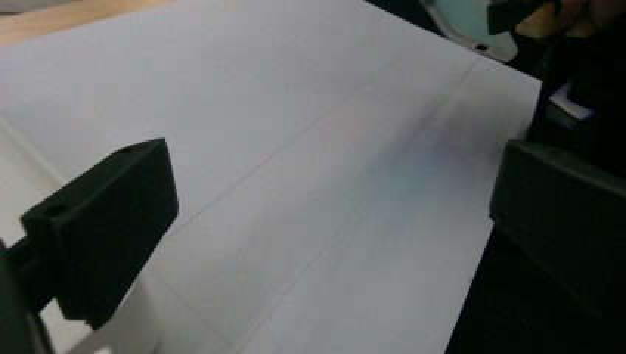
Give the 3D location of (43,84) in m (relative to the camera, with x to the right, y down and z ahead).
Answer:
(-0.264, -0.091, 0.311)

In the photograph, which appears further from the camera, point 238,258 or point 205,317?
point 238,258

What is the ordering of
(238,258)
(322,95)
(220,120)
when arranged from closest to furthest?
(238,258), (220,120), (322,95)

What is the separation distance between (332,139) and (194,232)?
16.5cm

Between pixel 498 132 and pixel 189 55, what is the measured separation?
0.390 meters

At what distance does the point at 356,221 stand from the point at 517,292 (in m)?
0.140

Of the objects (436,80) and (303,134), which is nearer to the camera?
(303,134)

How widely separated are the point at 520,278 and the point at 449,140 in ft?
0.536

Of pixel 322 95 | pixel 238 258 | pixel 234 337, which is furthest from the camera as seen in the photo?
pixel 322 95

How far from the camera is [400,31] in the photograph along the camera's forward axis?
529 millimetres

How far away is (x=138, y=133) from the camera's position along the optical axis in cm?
29.2

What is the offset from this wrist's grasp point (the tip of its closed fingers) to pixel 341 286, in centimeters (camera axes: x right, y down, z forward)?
(1.6, 8.5, 12.7)

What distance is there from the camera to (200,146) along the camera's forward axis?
29.6 cm

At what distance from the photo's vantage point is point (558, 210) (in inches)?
2.69

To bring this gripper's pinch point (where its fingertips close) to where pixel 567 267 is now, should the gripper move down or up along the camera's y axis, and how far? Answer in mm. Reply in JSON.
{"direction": "down", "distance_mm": 24}

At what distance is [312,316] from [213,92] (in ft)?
0.829

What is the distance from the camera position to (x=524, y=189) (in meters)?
0.077

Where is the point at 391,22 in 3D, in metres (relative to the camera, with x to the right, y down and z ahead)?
(0.135, -0.264, 0.545)

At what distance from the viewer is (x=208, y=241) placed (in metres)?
0.239

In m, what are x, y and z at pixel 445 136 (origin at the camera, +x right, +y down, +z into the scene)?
(0.153, -0.048, 0.371)

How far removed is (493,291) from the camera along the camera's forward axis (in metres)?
0.254

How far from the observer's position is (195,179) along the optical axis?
0.272 metres

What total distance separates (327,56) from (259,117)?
161 mm

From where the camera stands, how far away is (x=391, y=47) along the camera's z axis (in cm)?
48.6

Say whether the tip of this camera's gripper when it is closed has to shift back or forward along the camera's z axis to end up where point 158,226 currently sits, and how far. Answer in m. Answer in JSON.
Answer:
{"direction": "back", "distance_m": 0.028}

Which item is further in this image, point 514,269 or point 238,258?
point 514,269

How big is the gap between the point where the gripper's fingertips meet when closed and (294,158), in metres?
0.201
